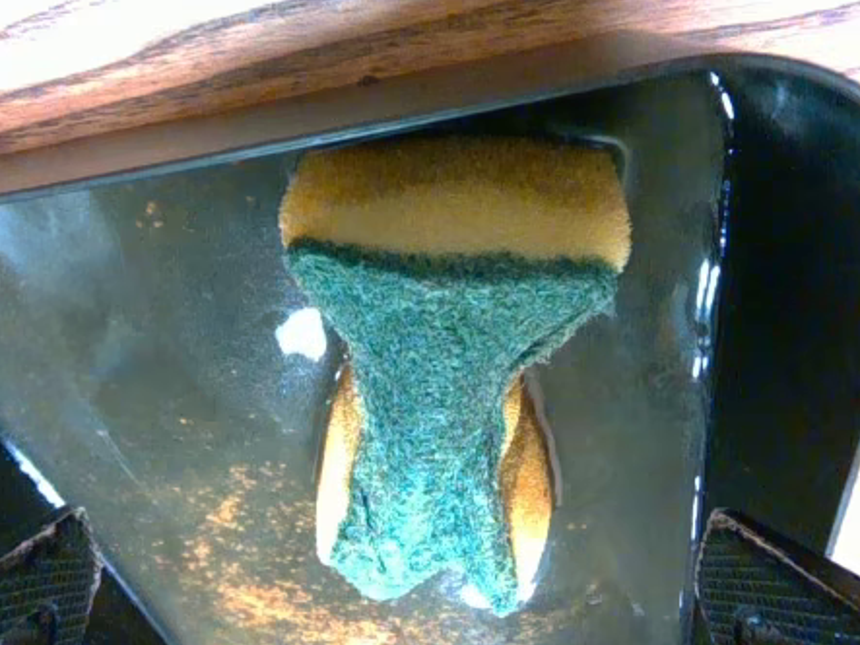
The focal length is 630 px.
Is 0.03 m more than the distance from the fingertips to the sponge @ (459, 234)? Nope.
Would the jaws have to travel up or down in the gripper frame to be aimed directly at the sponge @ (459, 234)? Up.
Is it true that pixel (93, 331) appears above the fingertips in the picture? Yep.
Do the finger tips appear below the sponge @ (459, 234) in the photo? Yep.
